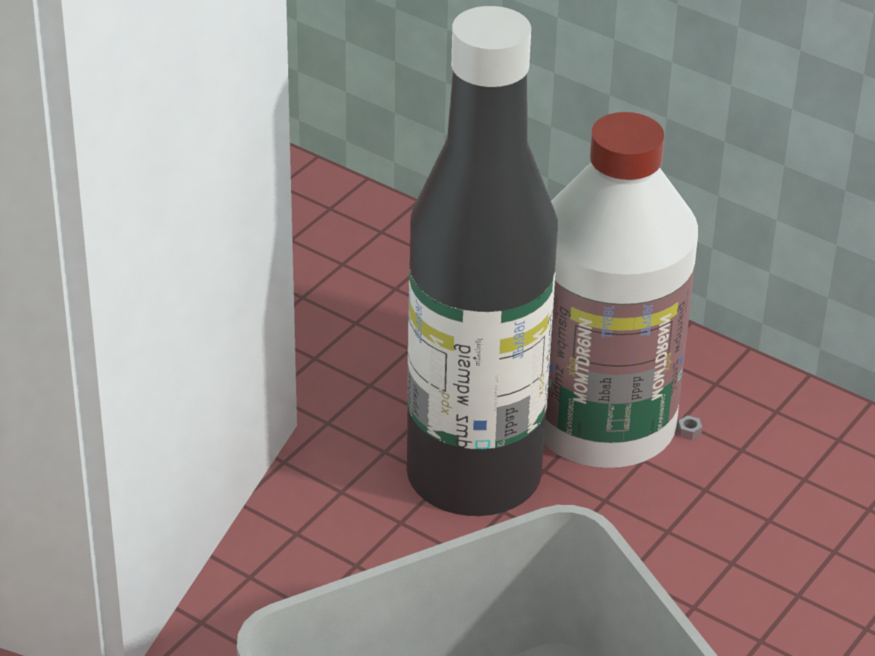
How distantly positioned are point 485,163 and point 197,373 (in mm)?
141

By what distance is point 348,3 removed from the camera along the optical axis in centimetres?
149.3

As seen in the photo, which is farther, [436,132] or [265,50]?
[436,132]

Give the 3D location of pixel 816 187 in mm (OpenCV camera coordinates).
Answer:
(213, -79, 1349)

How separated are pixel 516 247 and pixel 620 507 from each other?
153mm

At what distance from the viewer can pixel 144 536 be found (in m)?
0.941

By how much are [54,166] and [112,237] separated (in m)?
0.047

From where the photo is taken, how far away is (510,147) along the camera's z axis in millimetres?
934

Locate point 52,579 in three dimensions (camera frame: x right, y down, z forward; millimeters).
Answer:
(-150, 98, 936)

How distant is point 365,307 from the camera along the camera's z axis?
1.147 m

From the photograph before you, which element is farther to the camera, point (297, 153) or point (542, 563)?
point (297, 153)

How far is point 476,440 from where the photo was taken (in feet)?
3.317

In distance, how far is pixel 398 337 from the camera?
1131 mm

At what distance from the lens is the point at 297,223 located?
119.6 centimetres

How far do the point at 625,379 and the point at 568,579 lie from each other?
112 millimetres

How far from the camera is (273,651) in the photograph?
0.902 m

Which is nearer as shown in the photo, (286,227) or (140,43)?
(140,43)

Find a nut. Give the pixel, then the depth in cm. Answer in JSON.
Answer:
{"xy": [691, 424], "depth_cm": 108.5}
